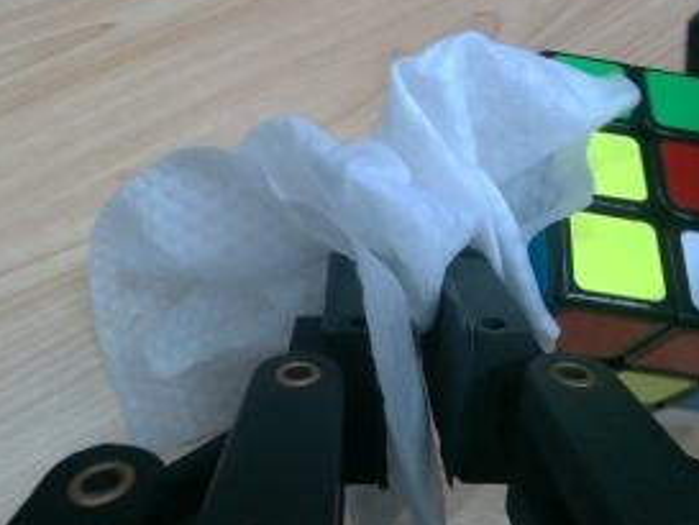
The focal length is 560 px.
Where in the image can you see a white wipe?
(321, 242)

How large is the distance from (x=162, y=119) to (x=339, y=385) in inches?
4.87

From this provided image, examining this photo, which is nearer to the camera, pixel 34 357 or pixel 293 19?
pixel 34 357

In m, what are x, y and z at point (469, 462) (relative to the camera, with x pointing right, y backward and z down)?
(0.016, -0.073, 0.026)

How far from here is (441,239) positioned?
80 mm

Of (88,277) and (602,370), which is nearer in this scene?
(602,370)

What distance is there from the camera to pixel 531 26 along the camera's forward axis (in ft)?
0.651

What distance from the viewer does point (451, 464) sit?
75 mm

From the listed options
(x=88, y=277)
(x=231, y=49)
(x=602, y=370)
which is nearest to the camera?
(x=602, y=370)

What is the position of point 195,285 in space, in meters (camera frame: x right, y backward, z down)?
(-0.028, -0.103, 0.004)

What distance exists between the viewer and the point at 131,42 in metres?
0.177

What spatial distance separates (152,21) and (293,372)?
156 millimetres

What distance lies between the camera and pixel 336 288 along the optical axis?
0.279 ft

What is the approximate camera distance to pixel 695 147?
3.63 inches

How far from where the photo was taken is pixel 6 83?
164mm

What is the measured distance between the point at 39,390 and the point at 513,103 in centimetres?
11.4

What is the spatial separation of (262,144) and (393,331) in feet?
0.125

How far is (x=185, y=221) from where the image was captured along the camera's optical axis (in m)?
0.098
